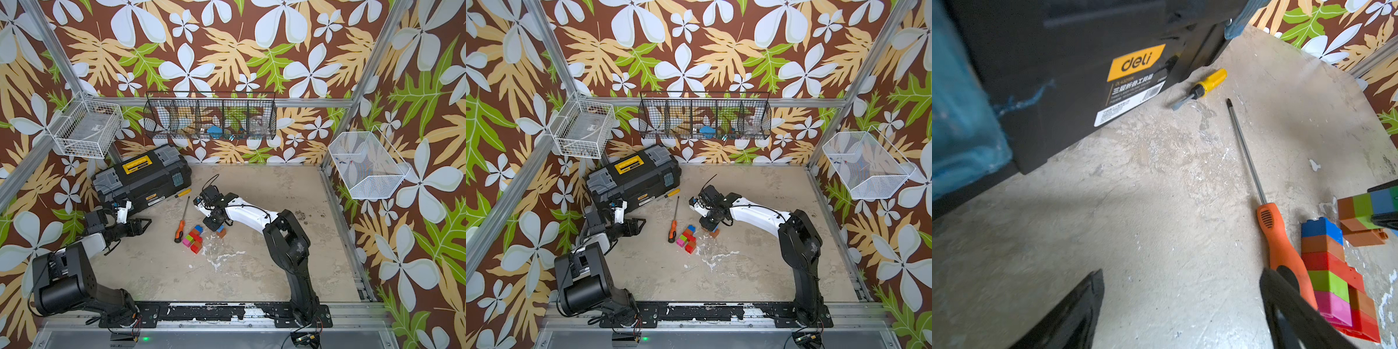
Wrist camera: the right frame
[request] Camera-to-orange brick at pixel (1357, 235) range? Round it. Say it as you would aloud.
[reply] twenty-eight centimetres
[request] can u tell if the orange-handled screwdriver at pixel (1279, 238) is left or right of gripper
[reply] right
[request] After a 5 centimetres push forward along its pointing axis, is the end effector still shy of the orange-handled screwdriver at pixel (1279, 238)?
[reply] yes
